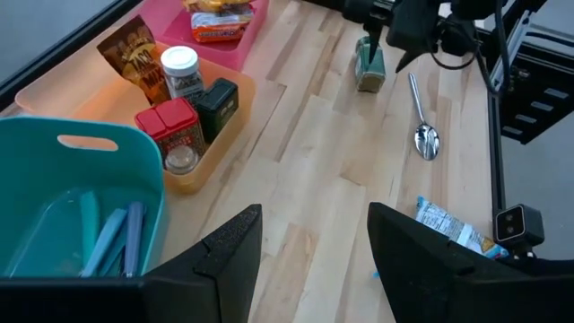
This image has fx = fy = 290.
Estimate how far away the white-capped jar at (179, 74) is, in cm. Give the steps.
Real span ~ 4.2 cm
Opposite edges: (166, 78), (198, 71)
Span in pixels = sqrt((198 - 166)**2 + (78 - 71)**2) = 33 px
Distance = focal length * real span / span in pixels = 290 * 4.2 / 33 = 36.9 cm
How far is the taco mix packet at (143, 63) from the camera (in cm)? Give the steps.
Real span ~ 6.4 cm
Opposite edges: (125, 78), (160, 51)
Span in pixels = sqrt((160 - 125)**2 + (78 - 51)**2) = 44 px
Distance = focal length * real span / span in pixels = 290 * 6.4 / 44 = 42.2 cm
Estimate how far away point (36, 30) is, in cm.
181.8
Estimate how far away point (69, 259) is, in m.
0.326
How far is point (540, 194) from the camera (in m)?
1.477
